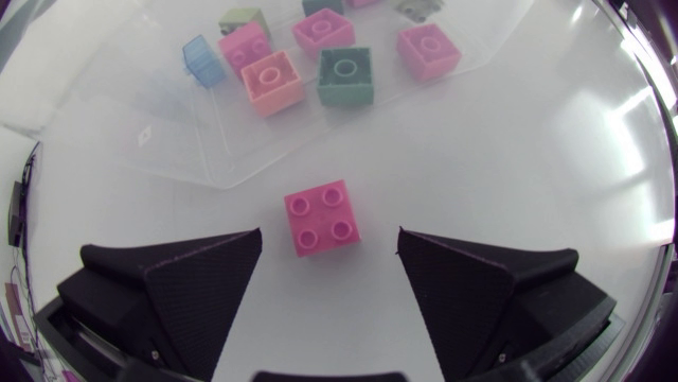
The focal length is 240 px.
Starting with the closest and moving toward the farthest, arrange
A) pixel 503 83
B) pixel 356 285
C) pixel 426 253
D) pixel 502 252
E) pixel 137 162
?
pixel 502 252 < pixel 426 253 < pixel 356 285 < pixel 503 83 < pixel 137 162

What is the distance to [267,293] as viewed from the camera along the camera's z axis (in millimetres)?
123

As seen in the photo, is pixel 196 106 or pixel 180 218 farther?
pixel 196 106

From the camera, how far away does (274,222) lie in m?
0.134

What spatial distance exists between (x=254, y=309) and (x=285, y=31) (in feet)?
0.684

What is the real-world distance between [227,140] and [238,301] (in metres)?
0.109

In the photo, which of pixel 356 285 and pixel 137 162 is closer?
pixel 356 285

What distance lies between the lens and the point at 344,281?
120 mm

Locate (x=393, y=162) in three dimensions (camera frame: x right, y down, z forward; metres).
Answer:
(0.037, -0.006, 0.135)

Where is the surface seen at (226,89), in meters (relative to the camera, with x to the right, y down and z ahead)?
(-0.080, -0.065, 0.168)

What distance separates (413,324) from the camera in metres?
0.108

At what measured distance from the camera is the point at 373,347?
107 mm

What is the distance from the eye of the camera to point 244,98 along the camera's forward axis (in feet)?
0.533

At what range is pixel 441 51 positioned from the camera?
0.127 metres

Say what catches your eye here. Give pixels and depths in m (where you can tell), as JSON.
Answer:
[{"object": "pink brick", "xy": [322, 216], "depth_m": 0.112}, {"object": "clear container", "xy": [181, 159]}]

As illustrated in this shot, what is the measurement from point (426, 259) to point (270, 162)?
0.104m

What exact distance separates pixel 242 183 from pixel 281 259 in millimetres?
53

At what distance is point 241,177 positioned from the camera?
144 mm
